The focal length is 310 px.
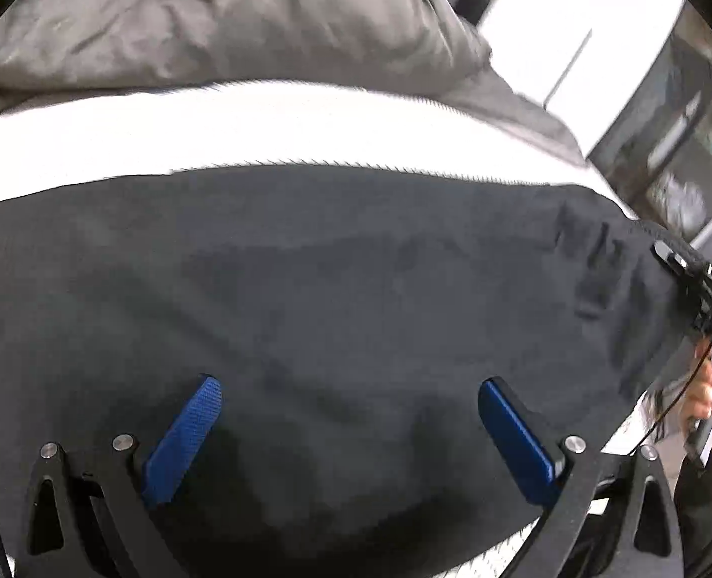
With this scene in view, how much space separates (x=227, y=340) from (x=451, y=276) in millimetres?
152

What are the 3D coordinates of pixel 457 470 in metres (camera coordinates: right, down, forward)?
(0.054, 0.094, 0.136)

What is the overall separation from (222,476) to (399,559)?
3.50 inches

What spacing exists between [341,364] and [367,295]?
47 mm

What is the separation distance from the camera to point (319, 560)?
0.305ft

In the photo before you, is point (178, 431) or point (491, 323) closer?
point (178, 431)

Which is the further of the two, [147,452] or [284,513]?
[284,513]

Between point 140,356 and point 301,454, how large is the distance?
90 millimetres

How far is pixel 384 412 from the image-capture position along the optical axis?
5.69 inches

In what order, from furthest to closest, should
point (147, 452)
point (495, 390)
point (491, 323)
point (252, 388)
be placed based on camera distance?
point (491, 323)
point (252, 388)
point (495, 390)
point (147, 452)

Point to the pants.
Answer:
(338,294)

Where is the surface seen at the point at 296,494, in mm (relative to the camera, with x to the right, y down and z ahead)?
(-25, 88, 110)

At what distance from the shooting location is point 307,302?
0.166 metres

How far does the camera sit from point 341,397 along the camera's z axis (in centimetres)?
14.2

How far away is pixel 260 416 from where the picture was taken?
126 mm

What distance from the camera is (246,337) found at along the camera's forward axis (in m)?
0.146

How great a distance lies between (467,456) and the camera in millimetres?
142

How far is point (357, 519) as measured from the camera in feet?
0.359
